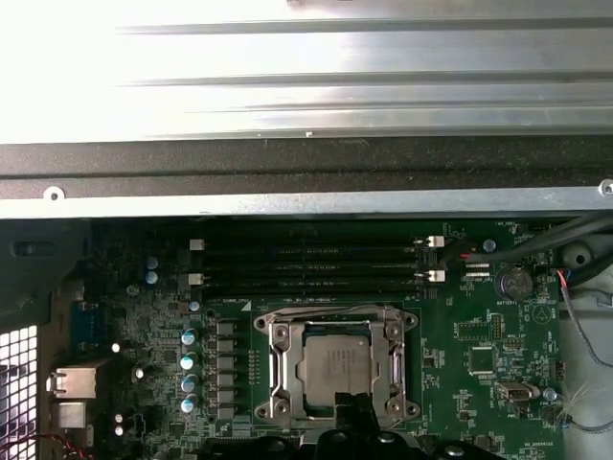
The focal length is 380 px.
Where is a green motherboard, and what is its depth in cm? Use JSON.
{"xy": [182, 291], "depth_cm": 24.0}
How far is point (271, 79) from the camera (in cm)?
27.0
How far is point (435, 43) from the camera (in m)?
0.27
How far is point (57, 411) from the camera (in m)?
0.21
